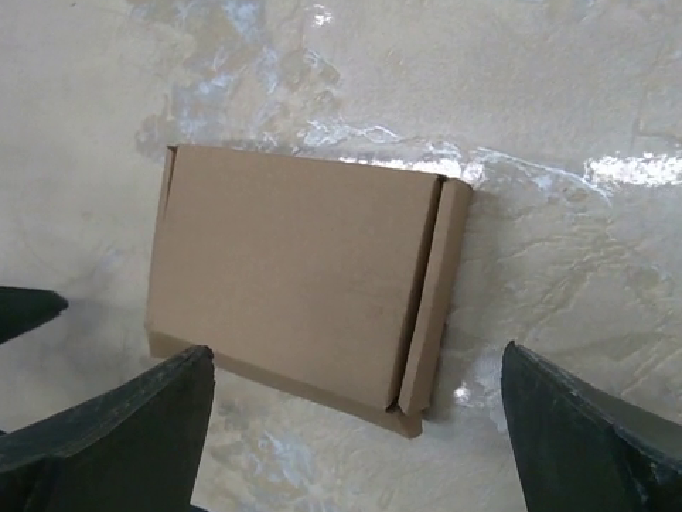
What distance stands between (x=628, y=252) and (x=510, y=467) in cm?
8.6

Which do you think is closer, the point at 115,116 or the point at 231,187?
the point at 231,187

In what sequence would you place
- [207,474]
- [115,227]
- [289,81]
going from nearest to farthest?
1. [289,81]
2. [207,474]
3. [115,227]

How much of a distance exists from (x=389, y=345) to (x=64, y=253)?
23.3cm

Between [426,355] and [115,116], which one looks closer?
[426,355]

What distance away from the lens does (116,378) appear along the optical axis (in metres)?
0.306

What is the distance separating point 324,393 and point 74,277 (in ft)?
0.651

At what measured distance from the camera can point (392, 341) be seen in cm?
18.8

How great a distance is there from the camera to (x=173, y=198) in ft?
0.802

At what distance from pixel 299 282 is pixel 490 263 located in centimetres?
7.0

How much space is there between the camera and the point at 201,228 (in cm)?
23.5

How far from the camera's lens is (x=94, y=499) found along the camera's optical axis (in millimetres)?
84

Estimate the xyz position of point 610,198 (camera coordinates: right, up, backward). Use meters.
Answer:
(0.089, 0.019, -0.180)

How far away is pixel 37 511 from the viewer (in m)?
0.069

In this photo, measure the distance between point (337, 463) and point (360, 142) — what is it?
135 millimetres

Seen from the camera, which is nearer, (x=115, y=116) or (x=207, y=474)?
(x=207, y=474)

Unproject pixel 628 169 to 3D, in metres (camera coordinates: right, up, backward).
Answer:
(0.093, 0.028, -0.178)

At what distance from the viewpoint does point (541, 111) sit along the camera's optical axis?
19.3cm

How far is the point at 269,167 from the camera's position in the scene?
0.721ft

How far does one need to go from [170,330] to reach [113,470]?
155 millimetres

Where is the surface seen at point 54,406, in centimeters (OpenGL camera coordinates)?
(-17.4, -9.2, -33.6)

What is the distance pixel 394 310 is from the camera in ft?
0.617

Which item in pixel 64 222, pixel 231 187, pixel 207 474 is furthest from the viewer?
pixel 64 222
